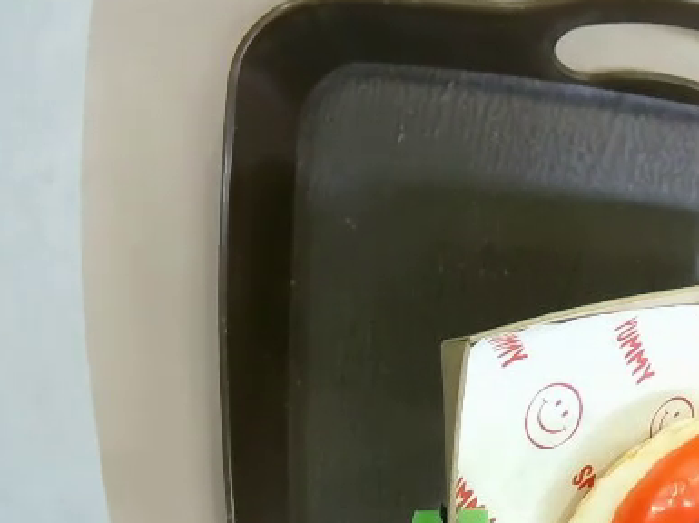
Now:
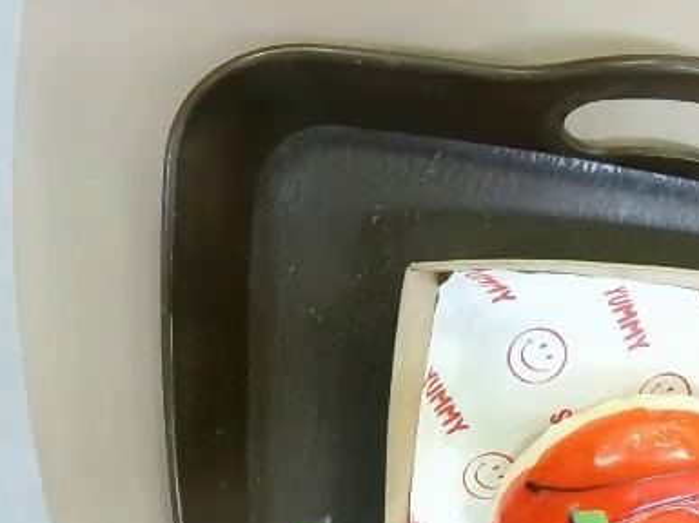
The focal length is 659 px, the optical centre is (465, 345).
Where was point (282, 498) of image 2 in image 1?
[315, 399]
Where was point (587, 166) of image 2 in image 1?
[576, 89]
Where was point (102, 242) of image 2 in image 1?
[160, 167]
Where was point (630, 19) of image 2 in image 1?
out of view
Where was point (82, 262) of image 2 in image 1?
[141, 185]
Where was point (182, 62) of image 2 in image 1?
[234, 13]
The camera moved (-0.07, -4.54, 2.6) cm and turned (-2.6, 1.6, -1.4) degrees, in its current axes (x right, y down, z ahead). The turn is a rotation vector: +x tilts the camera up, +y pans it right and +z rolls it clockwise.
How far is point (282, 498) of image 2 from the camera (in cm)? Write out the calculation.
Same point in image 1: (315, 399)
Lens distortion: too large to triangulate
Depth by eye ≈ 22.0 cm
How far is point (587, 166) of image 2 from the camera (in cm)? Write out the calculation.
Same point in image 1: (576, 89)
Lens distortion: too large to triangulate
Depth by eye ≈ 19.0 cm
